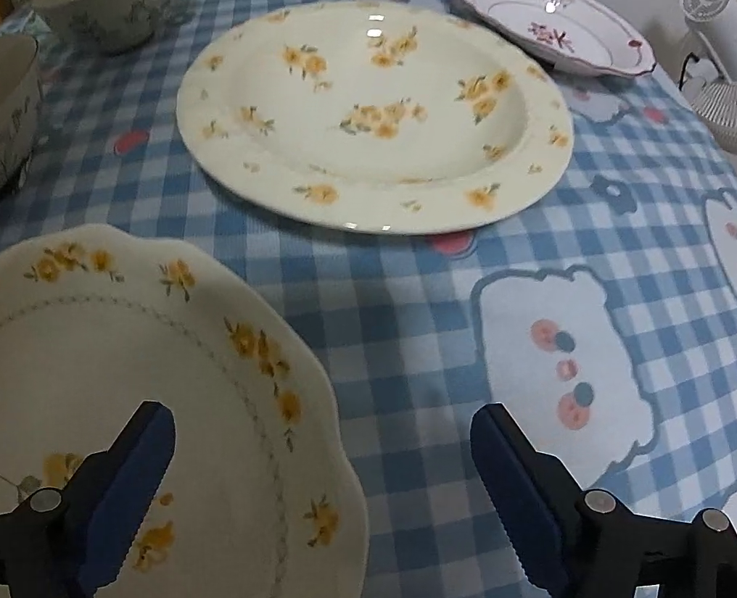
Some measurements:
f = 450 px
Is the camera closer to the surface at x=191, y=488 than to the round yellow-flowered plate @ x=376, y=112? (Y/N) Y
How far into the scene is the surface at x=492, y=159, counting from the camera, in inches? 8 inches
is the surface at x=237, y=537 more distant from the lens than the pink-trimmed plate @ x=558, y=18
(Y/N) N
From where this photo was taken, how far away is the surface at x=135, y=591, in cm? 11 centimetres
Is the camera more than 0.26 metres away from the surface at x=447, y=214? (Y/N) N
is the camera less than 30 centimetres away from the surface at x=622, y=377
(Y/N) Y
